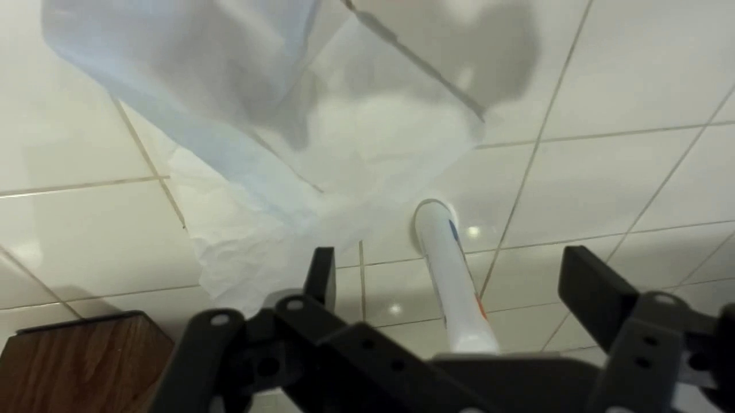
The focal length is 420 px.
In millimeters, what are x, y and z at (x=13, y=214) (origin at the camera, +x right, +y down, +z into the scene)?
(-206, 3, 243)

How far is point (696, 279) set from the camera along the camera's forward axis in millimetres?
433

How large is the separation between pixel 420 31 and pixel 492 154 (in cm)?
9.6

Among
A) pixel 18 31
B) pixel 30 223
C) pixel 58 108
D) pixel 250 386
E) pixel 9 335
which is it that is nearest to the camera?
pixel 250 386

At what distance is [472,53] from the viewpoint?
0.663ft

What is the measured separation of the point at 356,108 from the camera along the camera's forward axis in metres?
0.215

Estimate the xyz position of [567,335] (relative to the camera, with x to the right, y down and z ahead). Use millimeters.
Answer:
(234, 150, 500)

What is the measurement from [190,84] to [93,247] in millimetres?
153

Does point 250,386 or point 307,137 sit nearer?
point 250,386

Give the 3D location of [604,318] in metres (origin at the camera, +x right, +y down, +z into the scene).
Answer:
(0.073, 0.034, 0.131)

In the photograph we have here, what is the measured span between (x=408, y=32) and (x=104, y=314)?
1.040 feet

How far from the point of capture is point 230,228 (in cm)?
26.1

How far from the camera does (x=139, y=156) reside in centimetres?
22.3

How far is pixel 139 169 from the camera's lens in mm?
230

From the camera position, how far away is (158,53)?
175mm

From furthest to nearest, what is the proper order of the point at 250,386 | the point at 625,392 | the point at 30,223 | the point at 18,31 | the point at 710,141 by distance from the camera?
the point at 710,141 > the point at 30,223 > the point at 18,31 > the point at 250,386 > the point at 625,392

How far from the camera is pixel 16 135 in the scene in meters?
0.204

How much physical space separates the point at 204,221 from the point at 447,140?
15.2cm

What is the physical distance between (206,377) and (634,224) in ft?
1.152

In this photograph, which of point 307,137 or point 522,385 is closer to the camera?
point 522,385

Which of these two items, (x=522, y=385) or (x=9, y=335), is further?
(x=9, y=335)

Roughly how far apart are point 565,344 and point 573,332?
0.035m

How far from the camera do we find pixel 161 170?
0.766ft
